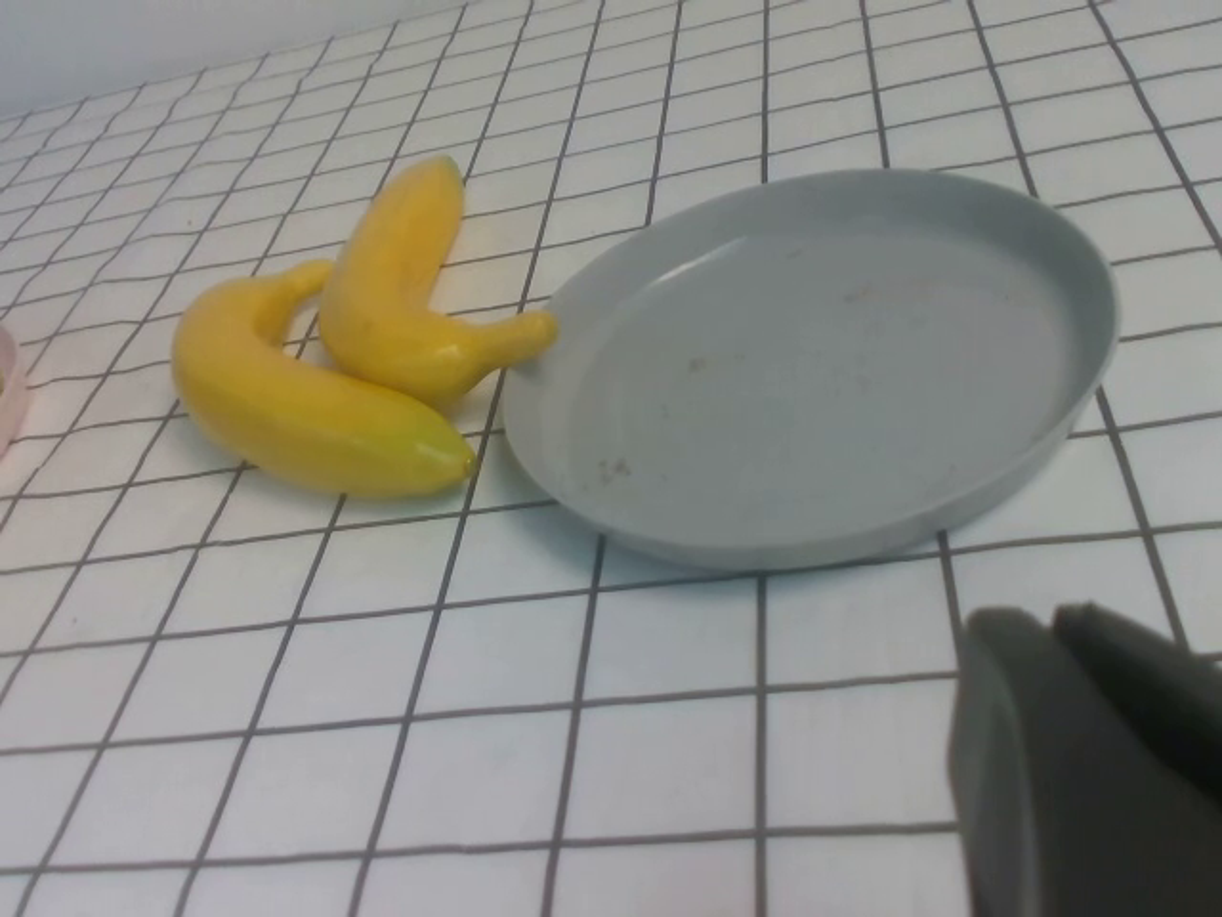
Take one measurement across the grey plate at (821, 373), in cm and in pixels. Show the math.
Actual size ≈ 18.6 cm
Edge pixels: (504, 424), (1117, 318)
Apparent size = sqrt((1117 - 504)^2 + (424 - 318)^2) = 622 px
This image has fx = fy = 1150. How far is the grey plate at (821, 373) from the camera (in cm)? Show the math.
Depth = focal length * actual size / apparent size = 1150 * 18.6 / 622 = 34.4 cm
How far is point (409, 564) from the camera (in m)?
0.368
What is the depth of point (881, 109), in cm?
50.0
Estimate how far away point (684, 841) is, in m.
0.267
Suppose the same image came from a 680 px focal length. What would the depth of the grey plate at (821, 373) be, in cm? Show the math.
Depth = focal length * actual size / apparent size = 680 * 18.6 / 622 = 20.3 cm
